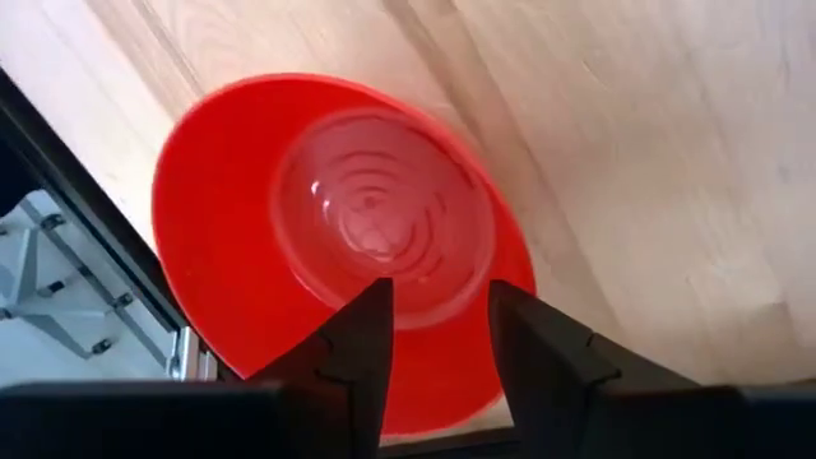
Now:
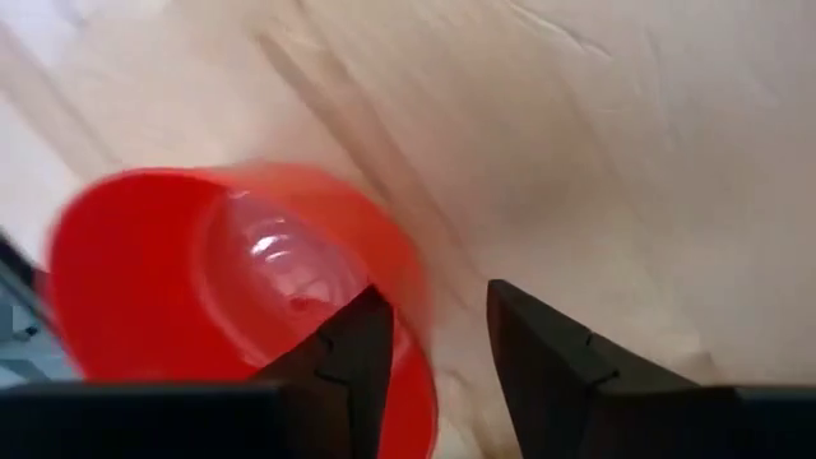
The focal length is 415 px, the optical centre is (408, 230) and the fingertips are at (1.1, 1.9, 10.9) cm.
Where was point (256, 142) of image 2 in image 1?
[354, 69]
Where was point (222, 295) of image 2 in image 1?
[296, 239]
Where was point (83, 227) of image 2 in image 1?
[194, 141]
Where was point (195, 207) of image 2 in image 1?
[285, 134]
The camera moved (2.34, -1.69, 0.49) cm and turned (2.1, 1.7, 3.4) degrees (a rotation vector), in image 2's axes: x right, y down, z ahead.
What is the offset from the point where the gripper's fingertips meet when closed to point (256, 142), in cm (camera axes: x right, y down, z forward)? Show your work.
Match in image 1: (354, 69)
Lens distortion: small
Corrected for the turn = (354, 69) rotated by (-2.1, -1.7, -3.4) degrees = (333, 89)
Disparity in x = 333 − 256 = 77 px
Pixels from centre = 333 − 408 = -75 px
Depth = (focal length × move right − pixels from centre × move ahead) / disparity = (415 × 2.34 − (-75) × 0.49) / 77 = (971.1 − (-36.75)) / 77 = 1007.85 / 77 = 13.1 cm
Right of the camera = (x − centre x) × depth / focal length = (256 − 408) × 13.1 / 415 = -4.8 cm
Down from the camera = (y − centre y) × depth / focal length = (142 − 230) × 13.1 / 415 = -2.8 cm
From the fingertips = (right, down, depth) − fingertips = (-4.8, -2.8, 13.1) − (1.1, 1.9, 10.9) = (-5.9, -4.7, 2.2) cm
Would closing now pinch that exact spot? no
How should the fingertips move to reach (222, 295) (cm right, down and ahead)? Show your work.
Match in image 1: (296, 239)
Lens distortion: small
Corrected for the turn = (296, 239) rotated by (-2.1, -1.7, -3.4) degrees = (284, 261)
Disparity in x = 284 − 222 = 62 px
Pixels from centre = 284 − 408 = -124 px
Depth = (focal length × move right − pixels from centre × move ahead) / disparity = (415 × 2.34 − (-124) × 0.49) / 62 = (971.1 − (-60.76)) / 62 = 1031.86 / 62 = 16.6 cm
Right of the camera = (x − centre x) × depth / focal length = (222 − 408) × 16.6 / 415 = -7.4 cm
Down from the camera = (y − centre y) × depth / focal length = (295 − 230) × 16.6 / 415 = 2.6 cm
From the fingertips = (right, down, depth) − fingertips = (-7.4, 2.6, 16.6) − (1.1, 1.9, 10.9) = (-8.5, 0.7, 5.7) cm
Would closing now pinch that exact spot? no
